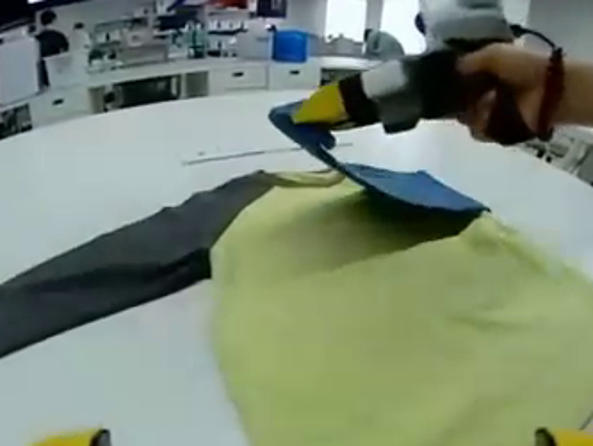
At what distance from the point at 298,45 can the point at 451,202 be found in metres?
2.531

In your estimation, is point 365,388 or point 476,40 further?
point 476,40

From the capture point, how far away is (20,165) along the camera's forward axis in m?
0.623

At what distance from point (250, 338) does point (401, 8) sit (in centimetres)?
613.4

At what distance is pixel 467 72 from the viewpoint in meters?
0.240

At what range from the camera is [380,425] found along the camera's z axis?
17.7 centimetres

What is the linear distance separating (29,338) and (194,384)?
143 millimetres

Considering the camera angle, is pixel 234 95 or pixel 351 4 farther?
pixel 351 4

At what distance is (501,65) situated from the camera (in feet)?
0.745

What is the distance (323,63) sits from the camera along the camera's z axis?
104.81 inches

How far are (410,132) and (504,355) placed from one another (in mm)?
638

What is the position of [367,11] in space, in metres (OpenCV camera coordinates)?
(1.118, -3.611, 5.585)

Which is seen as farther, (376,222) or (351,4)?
(351,4)

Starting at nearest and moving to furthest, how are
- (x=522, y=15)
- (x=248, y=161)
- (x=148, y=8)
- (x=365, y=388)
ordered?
(x=365, y=388) < (x=248, y=161) < (x=522, y=15) < (x=148, y=8)

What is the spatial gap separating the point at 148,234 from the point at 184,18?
5.830 metres

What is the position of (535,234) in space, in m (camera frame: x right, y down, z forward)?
(0.291, 0.005, 0.396)

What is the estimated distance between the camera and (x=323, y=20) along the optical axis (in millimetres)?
6084

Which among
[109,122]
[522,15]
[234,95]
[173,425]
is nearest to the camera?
[173,425]

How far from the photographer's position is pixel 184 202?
41.8 centimetres

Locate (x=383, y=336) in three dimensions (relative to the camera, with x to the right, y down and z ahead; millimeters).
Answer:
(59, 75, 240)

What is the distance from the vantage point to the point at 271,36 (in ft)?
8.880

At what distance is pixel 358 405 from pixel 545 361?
148mm

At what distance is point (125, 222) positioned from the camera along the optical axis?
386 mm
